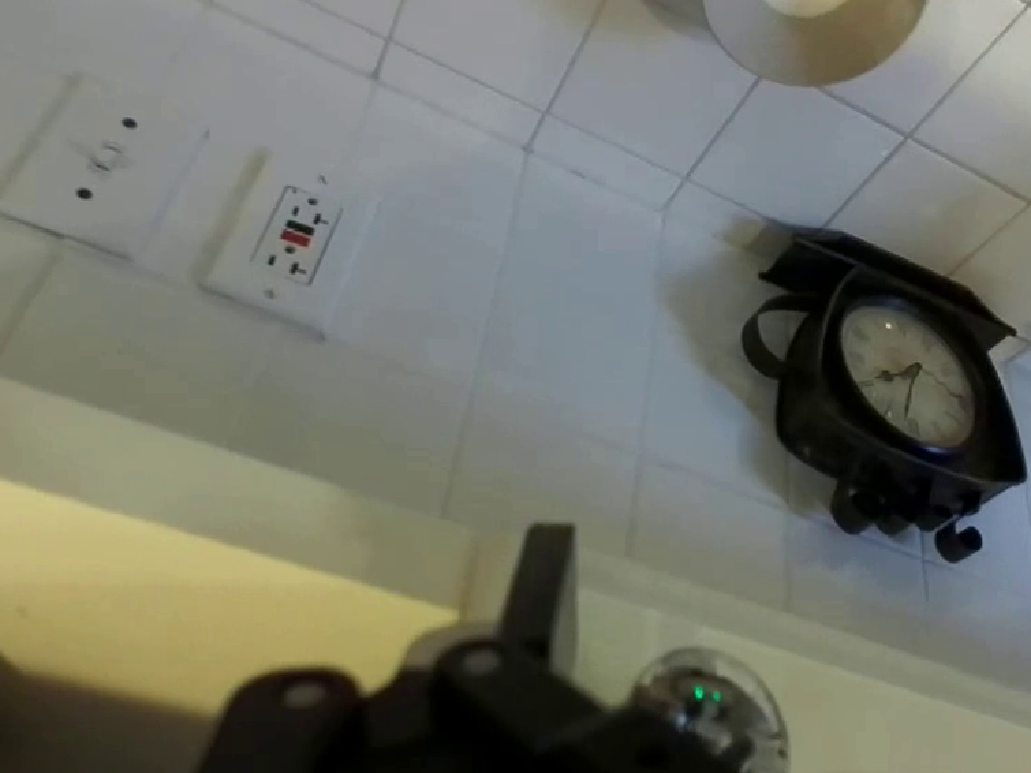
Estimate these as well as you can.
The shiny metal knob is fixed in place. Closer to the camera or farther from it: which way does the clock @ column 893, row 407 have to go to reach it?
A: farther
B: closer
=> B
Is the clock slimmer than 290 millimetres?
A: No
B: Yes
=> B
For the shiny metal knob, the stationary target, which direction must the clock be moved horizontally in the image?
A: left
B: right
=> A
In the displayed image, does the shiny metal knob lie down or up relative to the clock?
A: up
B: down
=> B
